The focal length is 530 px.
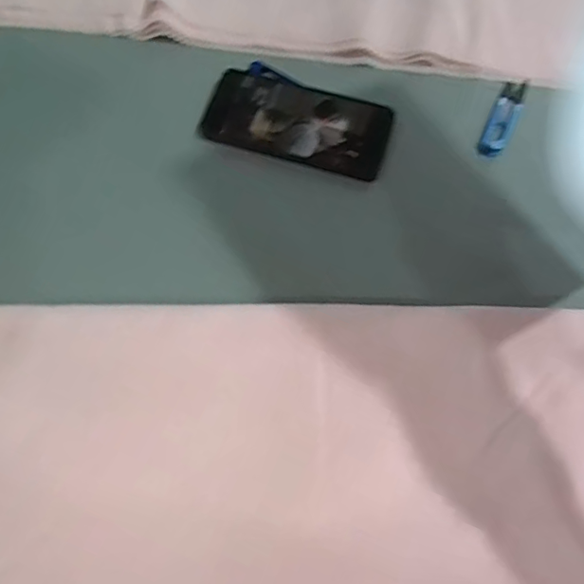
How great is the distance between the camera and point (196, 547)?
339mm

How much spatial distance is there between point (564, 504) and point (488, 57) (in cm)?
39.6

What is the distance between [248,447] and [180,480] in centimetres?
4.9

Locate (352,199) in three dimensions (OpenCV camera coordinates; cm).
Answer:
(5.2, -8.0, 46.1)

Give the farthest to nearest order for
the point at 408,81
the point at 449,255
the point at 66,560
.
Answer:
1. the point at 408,81
2. the point at 449,255
3. the point at 66,560

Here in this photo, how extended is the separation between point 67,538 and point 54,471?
0.139 ft

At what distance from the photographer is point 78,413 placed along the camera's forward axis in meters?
0.36

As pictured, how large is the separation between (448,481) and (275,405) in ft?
0.41

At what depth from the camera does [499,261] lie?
44.7 centimetres

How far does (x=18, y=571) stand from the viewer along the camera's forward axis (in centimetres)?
33.0

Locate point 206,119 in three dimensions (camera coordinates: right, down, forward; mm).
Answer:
(-79, -158, 486)

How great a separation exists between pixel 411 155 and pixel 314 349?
207 millimetres

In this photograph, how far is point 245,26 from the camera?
519 millimetres

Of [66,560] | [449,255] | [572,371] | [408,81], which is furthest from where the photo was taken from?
[408,81]

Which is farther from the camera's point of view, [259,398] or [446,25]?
[446,25]

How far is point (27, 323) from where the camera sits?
0.38 m

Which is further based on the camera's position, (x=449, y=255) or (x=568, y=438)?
(x=449, y=255)

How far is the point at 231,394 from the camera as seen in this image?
1.209 ft

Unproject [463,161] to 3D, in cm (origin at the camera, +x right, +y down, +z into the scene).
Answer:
(15.2, -11.6, 47.1)

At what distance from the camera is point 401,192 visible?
1.529ft

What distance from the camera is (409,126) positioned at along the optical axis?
18.94 inches

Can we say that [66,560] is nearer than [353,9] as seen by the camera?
Yes

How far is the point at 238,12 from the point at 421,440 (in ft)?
1.43
